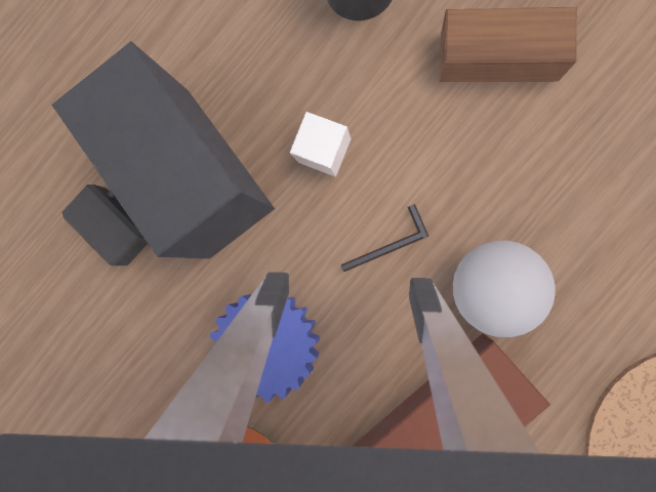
Find the real distance, not the image one, between the block at [321, 144] and the hex key at [394, 245]. -> 6 centimetres
quick q: the ball at [503, 288] farther from cam than the gear at [283, 350]? True or false? -> False
Judge whether the hex key at [394, 245] lies more than 34 centimetres away from the camera. True or false? -> False
